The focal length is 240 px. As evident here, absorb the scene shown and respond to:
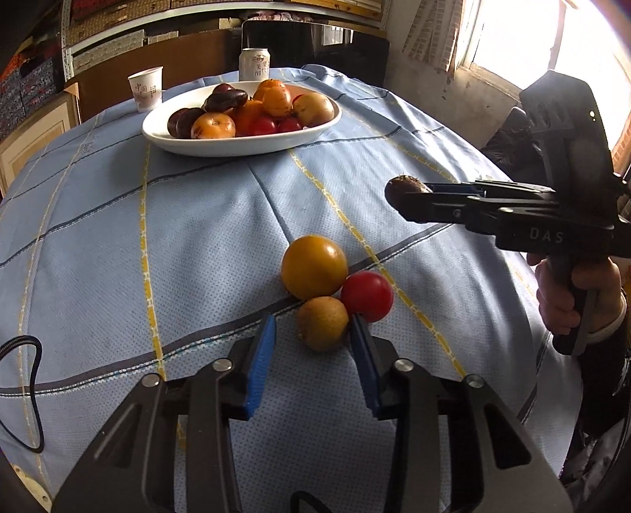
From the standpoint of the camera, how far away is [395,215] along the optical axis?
0.682ft

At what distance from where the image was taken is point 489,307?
6.06 inches

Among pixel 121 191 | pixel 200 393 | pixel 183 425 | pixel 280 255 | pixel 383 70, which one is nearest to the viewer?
pixel 200 393

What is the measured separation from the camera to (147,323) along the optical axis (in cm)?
12.1

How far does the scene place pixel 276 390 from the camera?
4.39 inches

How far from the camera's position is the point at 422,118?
0.382 metres

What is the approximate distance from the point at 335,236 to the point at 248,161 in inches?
4.78

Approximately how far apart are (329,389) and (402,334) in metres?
0.057

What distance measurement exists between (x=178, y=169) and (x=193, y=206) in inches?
2.60

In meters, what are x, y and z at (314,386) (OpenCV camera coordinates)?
(0.001, 0.066, 0.115)

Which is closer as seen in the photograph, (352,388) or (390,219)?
(352,388)

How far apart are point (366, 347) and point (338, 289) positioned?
4.8 cm

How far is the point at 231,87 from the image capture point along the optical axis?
0.283 meters

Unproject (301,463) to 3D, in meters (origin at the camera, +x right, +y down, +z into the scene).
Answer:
(-0.005, 0.099, 0.087)

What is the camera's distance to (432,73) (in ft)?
3.401

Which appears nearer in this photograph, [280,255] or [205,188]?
[280,255]

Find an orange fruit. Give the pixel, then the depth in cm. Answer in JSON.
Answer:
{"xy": [314, 267], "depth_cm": 12.5}

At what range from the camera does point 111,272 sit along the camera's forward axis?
133mm
